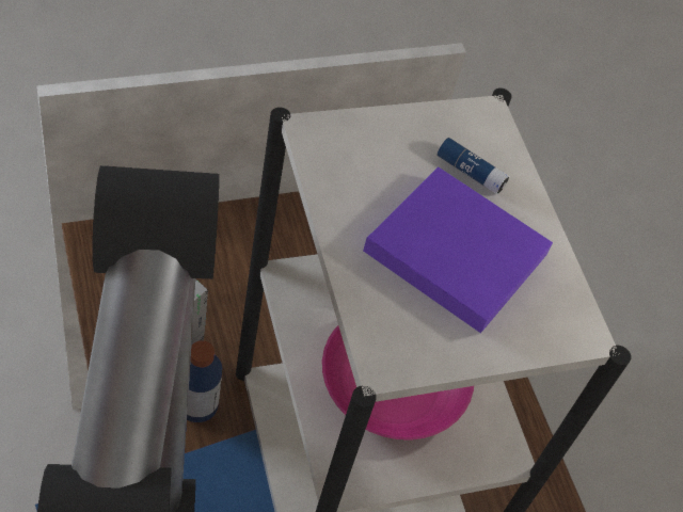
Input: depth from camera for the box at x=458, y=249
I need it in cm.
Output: 97.6
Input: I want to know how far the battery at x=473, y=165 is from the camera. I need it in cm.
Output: 104.2
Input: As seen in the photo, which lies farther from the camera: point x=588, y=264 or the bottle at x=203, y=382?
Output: point x=588, y=264
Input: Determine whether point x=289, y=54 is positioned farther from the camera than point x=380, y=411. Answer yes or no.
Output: yes
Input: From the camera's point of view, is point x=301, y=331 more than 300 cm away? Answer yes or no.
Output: no
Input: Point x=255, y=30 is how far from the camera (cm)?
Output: 281.6
